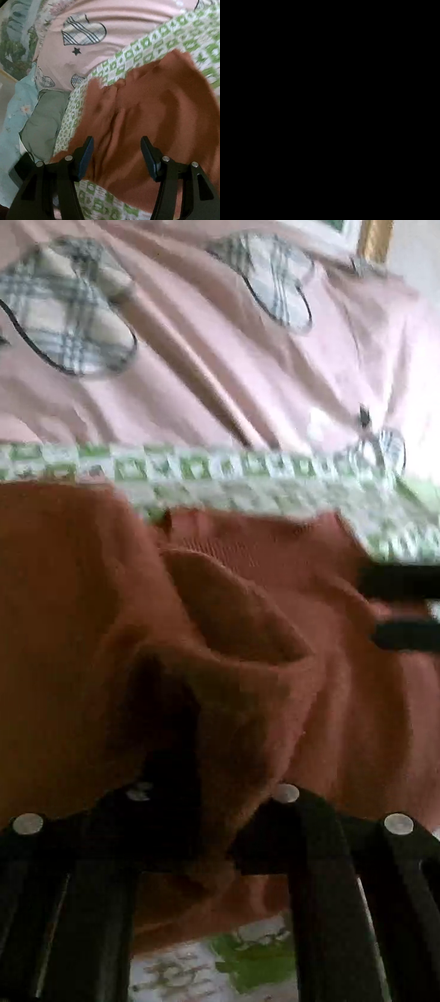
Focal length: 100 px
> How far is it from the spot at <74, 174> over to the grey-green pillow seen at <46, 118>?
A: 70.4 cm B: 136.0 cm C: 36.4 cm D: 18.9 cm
A
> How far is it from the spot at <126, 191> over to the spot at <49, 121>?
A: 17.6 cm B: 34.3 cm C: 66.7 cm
C
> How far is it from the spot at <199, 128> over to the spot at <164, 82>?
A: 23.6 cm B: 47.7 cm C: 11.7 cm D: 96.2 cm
C
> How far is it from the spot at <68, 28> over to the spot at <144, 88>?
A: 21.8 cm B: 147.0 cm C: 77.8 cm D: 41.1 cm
D
